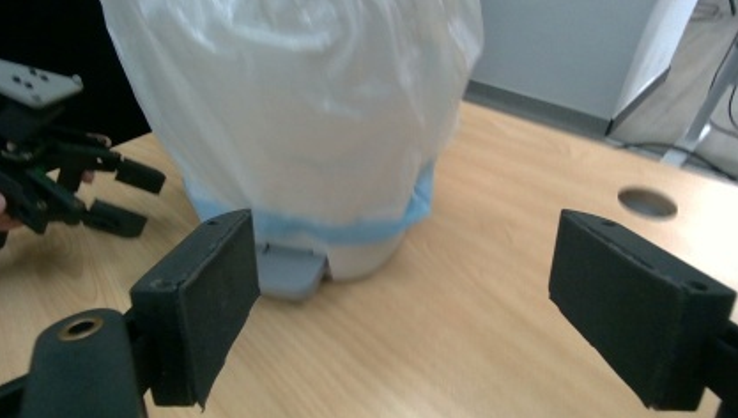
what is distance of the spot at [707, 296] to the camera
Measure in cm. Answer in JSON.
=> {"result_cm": 6.1}
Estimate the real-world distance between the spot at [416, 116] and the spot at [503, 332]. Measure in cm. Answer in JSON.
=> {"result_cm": 16.5}
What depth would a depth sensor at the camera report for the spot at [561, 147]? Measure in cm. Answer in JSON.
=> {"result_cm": 45.0}
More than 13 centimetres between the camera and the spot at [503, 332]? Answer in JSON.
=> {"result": true}
